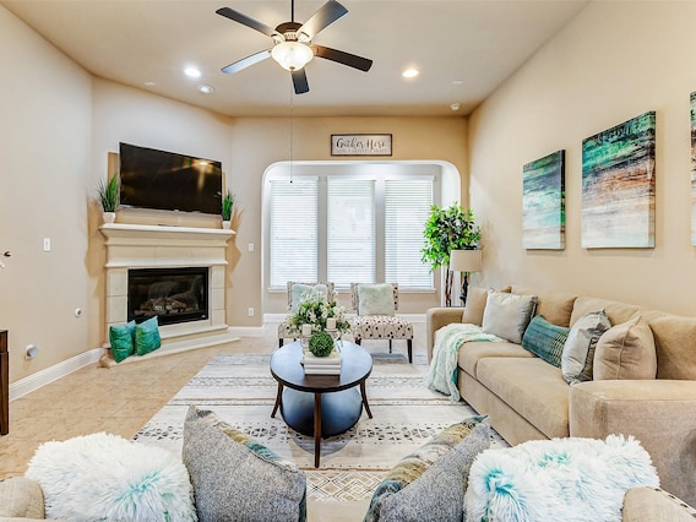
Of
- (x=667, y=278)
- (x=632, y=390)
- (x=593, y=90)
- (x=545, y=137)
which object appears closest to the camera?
(x=632, y=390)

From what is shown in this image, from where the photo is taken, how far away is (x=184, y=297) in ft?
16.1

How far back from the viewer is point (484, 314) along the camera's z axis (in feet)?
11.3

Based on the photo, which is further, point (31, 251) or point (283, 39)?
point (31, 251)

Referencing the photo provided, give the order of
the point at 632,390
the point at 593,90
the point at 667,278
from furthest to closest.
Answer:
the point at 593,90, the point at 667,278, the point at 632,390

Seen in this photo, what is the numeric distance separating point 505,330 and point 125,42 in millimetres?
4363

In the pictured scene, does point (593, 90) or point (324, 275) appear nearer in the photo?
point (593, 90)

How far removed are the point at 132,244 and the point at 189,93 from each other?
6.59 feet

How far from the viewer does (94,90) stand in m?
4.06

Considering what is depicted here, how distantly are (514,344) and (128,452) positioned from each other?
2.93 meters

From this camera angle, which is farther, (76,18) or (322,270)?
(322,270)

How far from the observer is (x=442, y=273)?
603 cm

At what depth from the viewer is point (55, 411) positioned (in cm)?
282

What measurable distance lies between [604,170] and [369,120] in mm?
3339

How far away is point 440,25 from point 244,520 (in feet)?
12.1

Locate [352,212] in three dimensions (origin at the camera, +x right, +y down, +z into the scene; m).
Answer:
(0.06, -0.84, 6.32)

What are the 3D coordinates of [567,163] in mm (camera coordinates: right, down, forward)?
(1884, -839, 3233)

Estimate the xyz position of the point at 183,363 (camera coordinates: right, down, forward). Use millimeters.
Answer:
(-1901, 1176, 4099)

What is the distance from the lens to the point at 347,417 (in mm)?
2653

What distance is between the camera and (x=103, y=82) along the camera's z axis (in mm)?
4107

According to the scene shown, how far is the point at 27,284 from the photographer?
3.16 metres

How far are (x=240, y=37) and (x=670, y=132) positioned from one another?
3.35m

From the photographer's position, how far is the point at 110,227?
403 cm
